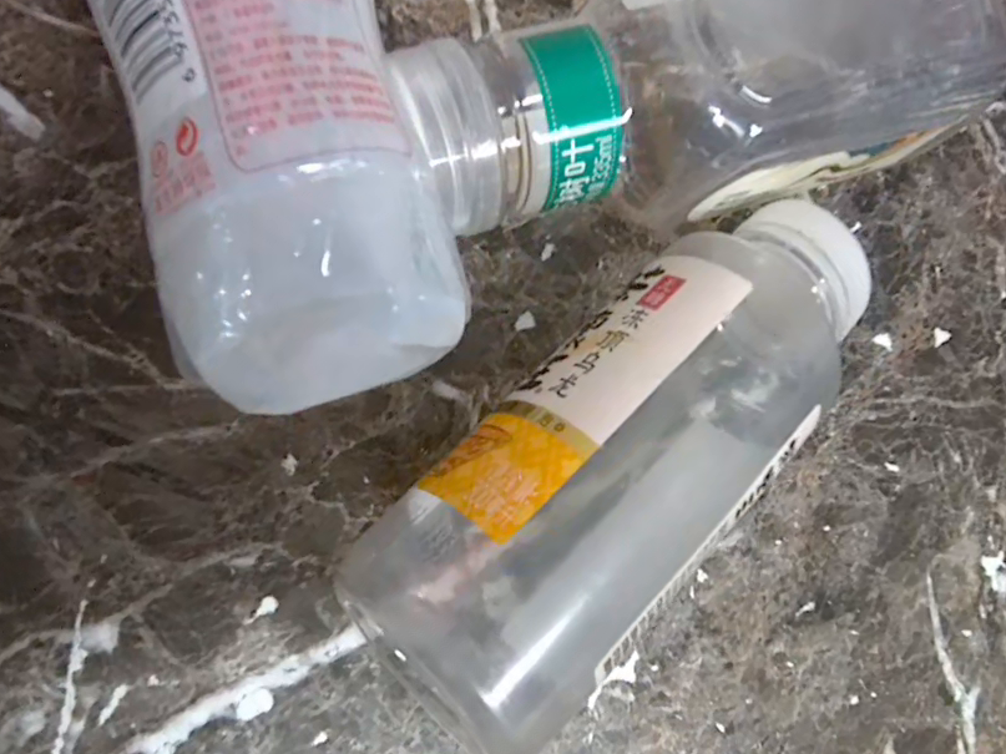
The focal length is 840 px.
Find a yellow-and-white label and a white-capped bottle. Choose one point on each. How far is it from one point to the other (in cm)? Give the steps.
Yellow-and-white label: at (522, 454), depth ≈ 17.2 cm
White-capped bottle: at (522, 557), depth ≈ 16.2 cm
Offset in the image plane ≈ 1.9 cm
Depth offset = 17.2 - 16.2 = 1.0 cm
Distance = √(offset in the image plane² + depth offset²) = √(1.9² + 1.0²) = 2.1 cm
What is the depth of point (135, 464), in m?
0.184
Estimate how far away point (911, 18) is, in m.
0.208
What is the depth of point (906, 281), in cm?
29.0
